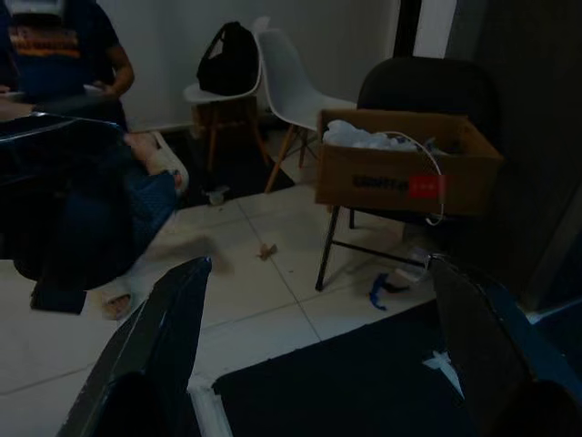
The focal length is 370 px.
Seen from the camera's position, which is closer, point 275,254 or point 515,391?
point 515,391

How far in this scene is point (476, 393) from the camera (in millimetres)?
79

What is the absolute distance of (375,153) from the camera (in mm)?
895

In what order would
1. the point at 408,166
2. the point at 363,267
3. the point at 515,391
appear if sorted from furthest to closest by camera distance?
the point at 363,267 > the point at 408,166 > the point at 515,391

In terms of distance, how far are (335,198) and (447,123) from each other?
1.423ft

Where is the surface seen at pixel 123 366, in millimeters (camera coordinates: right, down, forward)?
(-30, 28, 66)

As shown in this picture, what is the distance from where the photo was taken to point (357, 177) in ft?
3.061

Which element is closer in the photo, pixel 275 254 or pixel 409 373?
pixel 409 373

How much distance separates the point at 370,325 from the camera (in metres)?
1.096

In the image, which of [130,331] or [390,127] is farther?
[390,127]

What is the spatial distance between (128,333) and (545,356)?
78mm

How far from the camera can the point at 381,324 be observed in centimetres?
109.8

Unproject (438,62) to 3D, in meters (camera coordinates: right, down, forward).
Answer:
(0.444, -0.447, 1.112)

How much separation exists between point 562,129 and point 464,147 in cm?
22.7

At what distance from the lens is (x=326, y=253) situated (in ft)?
3.959

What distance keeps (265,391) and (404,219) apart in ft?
1.875

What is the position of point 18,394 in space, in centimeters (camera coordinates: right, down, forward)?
(-68.3, 46.1, 93.4)

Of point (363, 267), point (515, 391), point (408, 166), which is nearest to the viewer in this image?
point (515, 391)

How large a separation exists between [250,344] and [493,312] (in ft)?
3.445

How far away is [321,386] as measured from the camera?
93.4cm

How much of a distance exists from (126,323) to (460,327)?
74 mm

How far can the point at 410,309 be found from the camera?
45.02 inches

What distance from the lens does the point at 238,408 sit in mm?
895
